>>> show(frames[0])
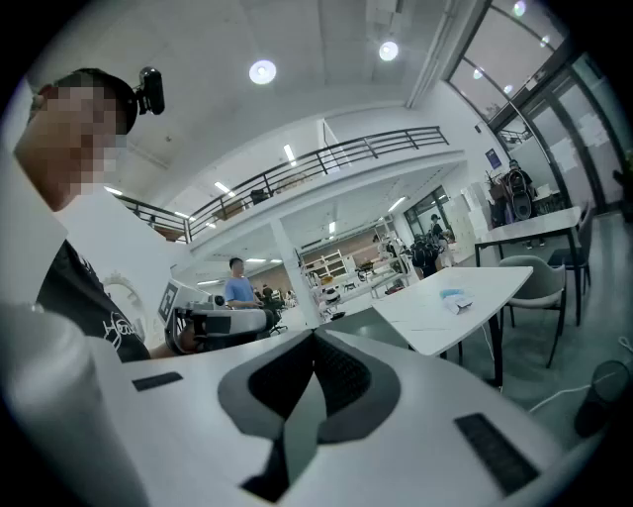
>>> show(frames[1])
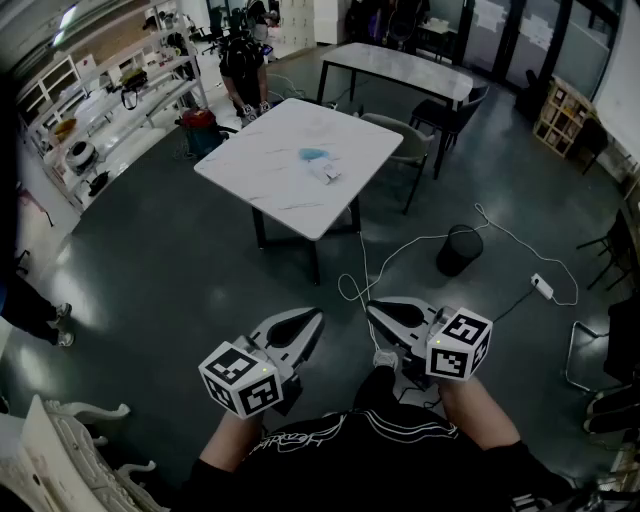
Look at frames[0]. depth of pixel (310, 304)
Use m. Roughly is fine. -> I'd say 2.8 m.
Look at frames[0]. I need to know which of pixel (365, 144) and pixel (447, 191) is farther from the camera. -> Pixel (447, 191).
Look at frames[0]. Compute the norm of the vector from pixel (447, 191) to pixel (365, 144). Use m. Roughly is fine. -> Around 3.2 m, point to point.
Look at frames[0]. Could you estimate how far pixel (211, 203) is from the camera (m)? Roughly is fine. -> The depth is 3.2 m.
